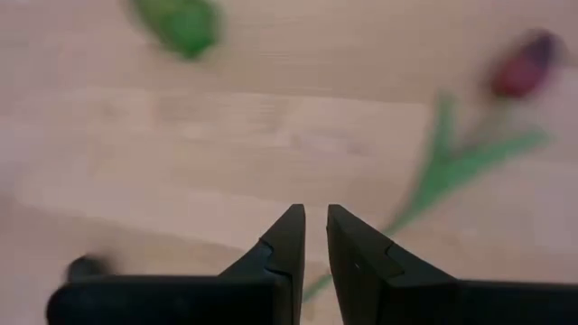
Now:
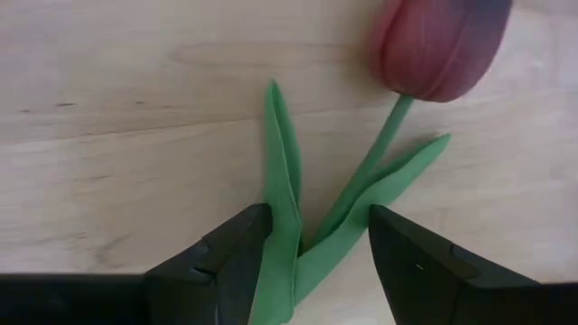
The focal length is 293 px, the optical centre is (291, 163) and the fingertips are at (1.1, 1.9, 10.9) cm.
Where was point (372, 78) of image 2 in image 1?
[493, 94]
